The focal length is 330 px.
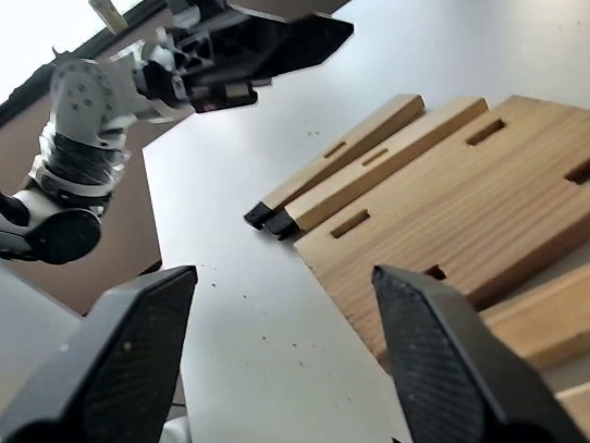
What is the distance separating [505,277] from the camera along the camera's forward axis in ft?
0.619

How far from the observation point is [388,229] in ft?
0.813

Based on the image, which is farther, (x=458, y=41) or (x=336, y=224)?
(x=458, y=41)

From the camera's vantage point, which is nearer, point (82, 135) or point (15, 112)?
point (82, 135)

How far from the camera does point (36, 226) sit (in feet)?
1.079

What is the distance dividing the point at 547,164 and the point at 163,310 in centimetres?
25.2

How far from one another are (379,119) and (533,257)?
0.220m

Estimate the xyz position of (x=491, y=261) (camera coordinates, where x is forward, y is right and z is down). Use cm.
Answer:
(19.4, 11.6, 2.4)

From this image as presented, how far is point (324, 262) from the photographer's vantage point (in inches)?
10.13

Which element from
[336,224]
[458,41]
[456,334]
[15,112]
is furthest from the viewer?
[15,112]

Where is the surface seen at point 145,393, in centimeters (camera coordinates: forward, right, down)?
(6.8, -3.2, 3.7)

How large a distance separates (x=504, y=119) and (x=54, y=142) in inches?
15.85

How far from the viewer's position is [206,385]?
25.7 cm

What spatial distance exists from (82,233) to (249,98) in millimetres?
236

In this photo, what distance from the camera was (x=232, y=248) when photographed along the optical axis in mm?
365

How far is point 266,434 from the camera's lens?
207 millimetres

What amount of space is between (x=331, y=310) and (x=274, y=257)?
93mm

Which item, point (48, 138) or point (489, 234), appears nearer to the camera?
point (489, 234)

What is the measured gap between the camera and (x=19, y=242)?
0.325m

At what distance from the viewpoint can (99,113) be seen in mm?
322

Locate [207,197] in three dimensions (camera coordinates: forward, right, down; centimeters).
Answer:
(47.1, -12.3, -3.3)

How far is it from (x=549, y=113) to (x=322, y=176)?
190 mm

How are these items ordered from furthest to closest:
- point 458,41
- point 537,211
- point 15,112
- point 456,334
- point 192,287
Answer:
point 15,112, point 458,41, point 537,211, point 192,287, point 456,334
